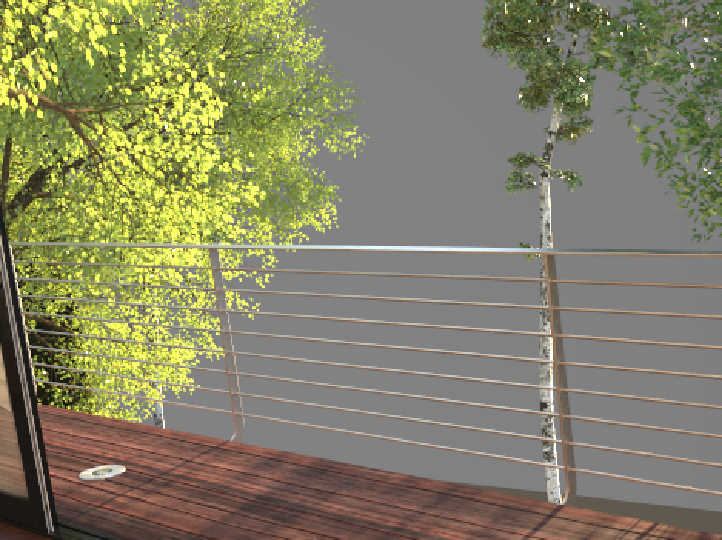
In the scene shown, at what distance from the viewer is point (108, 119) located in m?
12.9

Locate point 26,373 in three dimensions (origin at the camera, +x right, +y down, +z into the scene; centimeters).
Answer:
(-109, 34, 441)

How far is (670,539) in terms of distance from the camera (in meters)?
3.68

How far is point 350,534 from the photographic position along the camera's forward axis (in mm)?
4028

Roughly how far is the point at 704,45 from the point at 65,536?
5.88 m

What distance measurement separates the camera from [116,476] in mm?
4978

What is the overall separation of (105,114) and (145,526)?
29.4 feet

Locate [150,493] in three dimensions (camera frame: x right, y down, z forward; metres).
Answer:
(-0.74, 0.78, 4.71)

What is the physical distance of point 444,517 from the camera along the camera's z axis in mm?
4088

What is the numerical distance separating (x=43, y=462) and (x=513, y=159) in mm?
19560

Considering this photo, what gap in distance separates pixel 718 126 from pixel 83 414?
4392 mm

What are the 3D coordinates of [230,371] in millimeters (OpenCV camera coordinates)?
(-512, 399, 5296)

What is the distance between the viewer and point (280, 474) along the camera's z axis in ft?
15.5

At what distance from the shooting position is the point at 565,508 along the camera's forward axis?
4030mm

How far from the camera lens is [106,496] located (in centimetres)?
473

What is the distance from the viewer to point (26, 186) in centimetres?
1701

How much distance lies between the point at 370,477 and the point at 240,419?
925mm

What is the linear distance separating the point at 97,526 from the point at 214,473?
1.90ft
